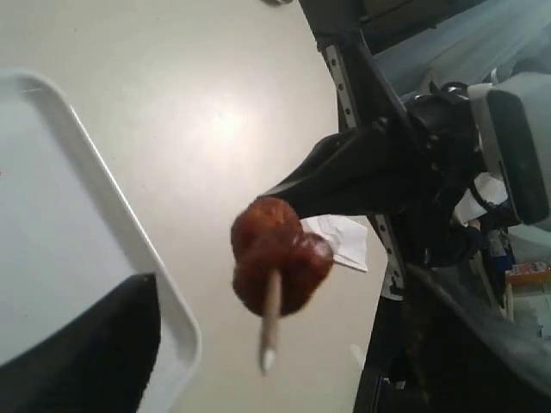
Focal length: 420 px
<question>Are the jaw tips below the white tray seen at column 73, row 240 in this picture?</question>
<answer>Yes.</answer>
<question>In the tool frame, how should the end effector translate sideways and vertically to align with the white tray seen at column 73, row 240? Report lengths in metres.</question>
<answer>The alignment correction needed for the white tray seen at column 73, row 240 in gripper coordinates is 0.140 metres to the left and 0.066 metres down.</answer>
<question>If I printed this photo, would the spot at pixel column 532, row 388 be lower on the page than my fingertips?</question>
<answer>Yes.</answer>
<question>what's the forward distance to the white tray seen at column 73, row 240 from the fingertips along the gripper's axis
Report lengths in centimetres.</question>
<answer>The remaining forward travel before the fingers are even with the white tray seen at column 73, row 240 is 16.2 centimetres.</answer>
